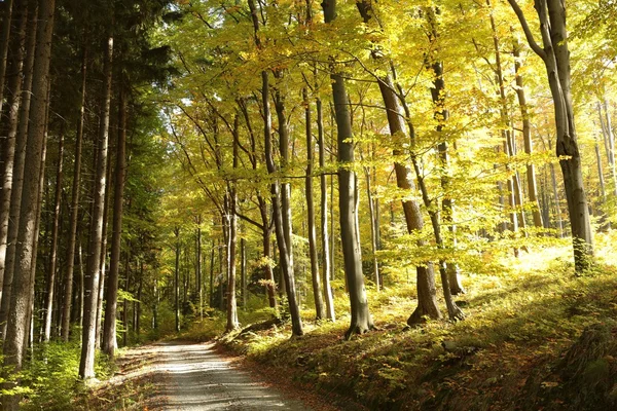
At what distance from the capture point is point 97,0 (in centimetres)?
1064

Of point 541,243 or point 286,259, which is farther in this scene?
point 286,259

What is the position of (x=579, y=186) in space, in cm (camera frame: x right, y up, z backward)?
(563, 40, -847)

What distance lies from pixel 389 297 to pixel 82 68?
42.1ft

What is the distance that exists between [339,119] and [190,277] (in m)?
40.5

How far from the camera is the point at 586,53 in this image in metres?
13.4

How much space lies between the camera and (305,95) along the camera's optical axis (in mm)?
13742

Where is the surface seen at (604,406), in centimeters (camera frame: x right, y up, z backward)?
(273, -186, -377)

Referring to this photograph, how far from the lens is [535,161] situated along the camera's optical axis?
25.6ft

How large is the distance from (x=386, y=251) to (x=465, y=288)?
6866 millimetres

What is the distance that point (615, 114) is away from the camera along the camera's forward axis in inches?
1223

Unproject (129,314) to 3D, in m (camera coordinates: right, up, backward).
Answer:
(-18.51, -11.30, -42.03)

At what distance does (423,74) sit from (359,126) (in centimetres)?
1198

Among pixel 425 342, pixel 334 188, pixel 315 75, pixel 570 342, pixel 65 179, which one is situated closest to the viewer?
pixel 570 342

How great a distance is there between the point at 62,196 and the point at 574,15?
21486 mm

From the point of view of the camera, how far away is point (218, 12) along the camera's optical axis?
14945 millimetres

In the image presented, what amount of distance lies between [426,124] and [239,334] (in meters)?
13.3

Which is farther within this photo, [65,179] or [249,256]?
[249,256]

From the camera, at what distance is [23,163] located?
9547 mm

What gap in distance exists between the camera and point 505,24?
13.5 metres

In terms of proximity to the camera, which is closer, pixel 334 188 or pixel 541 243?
pixel 541 243

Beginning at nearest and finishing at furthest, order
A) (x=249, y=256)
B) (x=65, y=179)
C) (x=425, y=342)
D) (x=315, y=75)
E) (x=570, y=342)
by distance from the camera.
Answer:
1. (x=570, y=342)
2. (x=425, y=342)
3. (x=315, y=75)
4. (x=65, y=179)
5. (x=249, y=256)

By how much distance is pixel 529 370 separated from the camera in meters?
4.81
